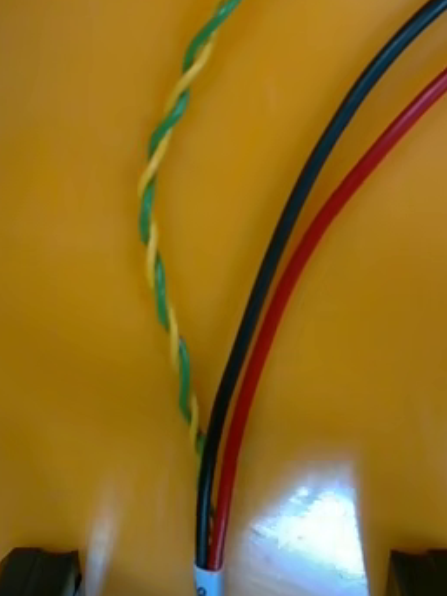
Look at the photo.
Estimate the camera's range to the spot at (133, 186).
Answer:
0.079 meters from the camera.
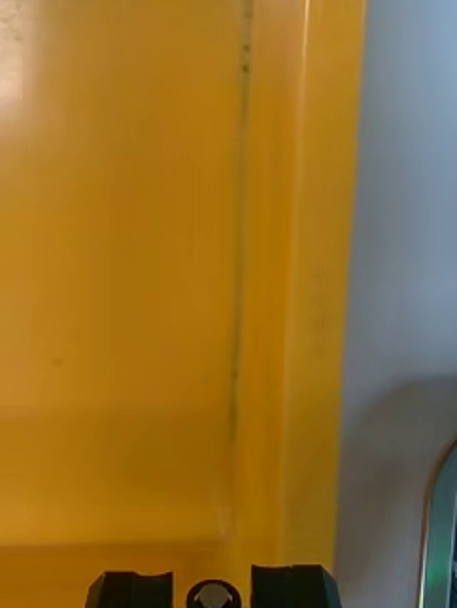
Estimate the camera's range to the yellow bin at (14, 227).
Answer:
0.244 meters from the camera.
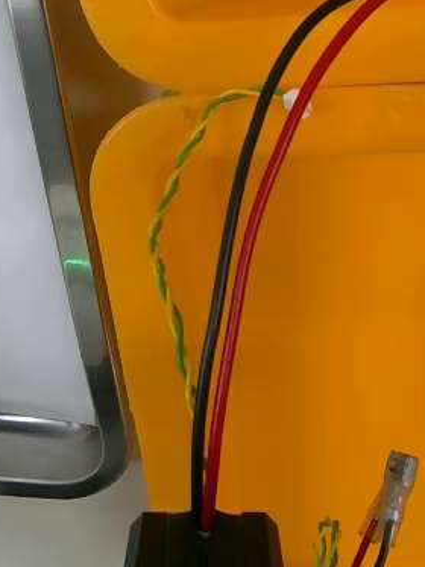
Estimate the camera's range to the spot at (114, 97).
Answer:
0.203 meters from the camera.
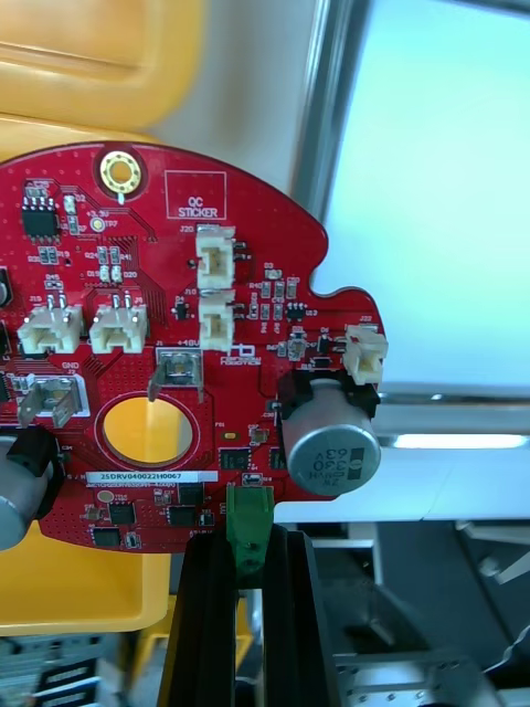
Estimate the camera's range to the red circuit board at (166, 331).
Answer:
0.089 meters from the camera.
